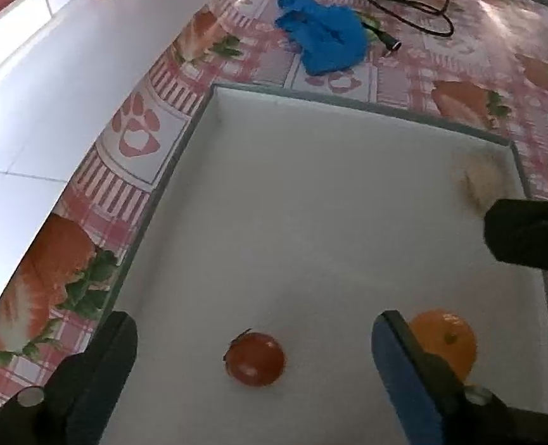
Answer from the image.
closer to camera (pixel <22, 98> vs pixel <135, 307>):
pixel <135, 307>
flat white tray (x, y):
<327, 190>
